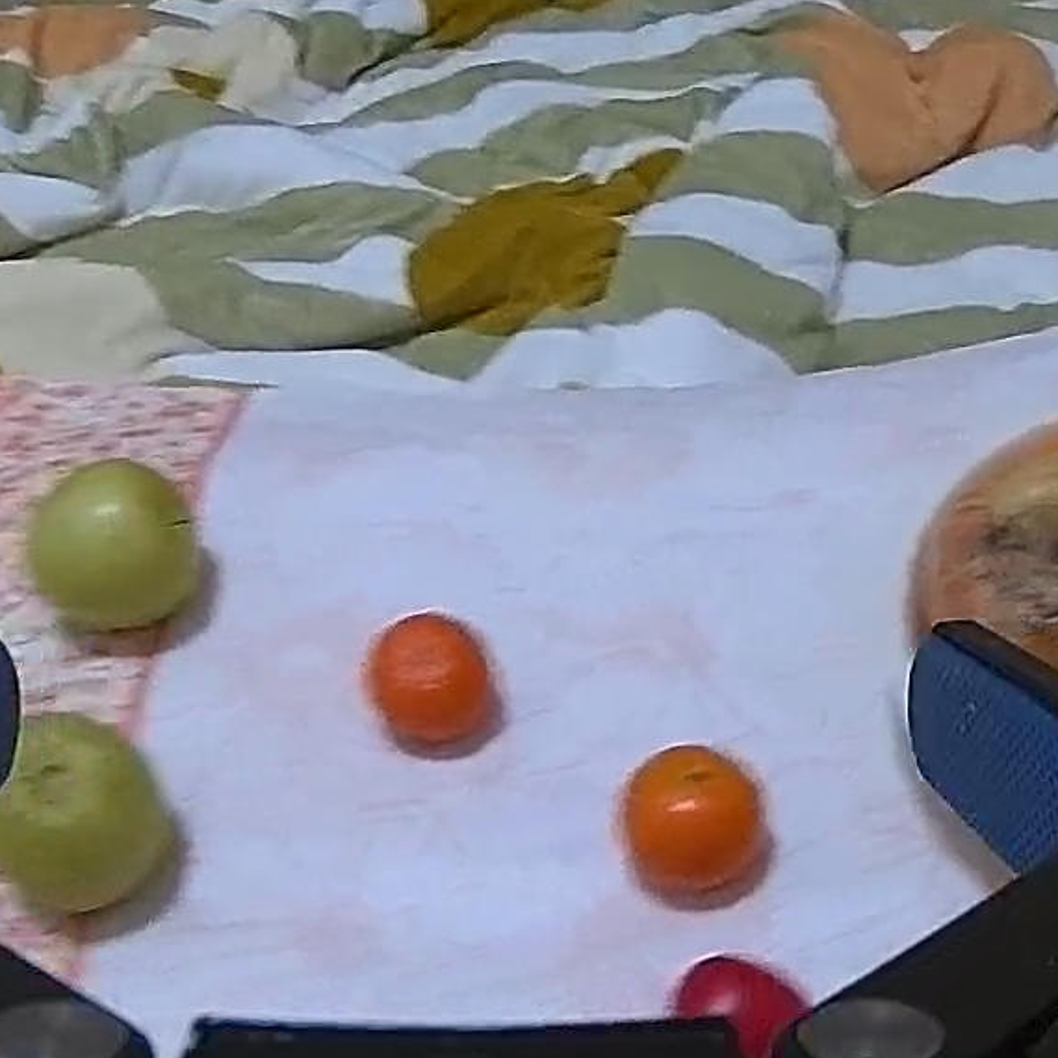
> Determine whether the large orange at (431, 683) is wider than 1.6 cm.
Yes
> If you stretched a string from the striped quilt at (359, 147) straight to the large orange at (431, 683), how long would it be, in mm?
Around 750 mm
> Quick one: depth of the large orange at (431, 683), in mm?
Around 374 mm
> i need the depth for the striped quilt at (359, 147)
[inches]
Around 42.6 in
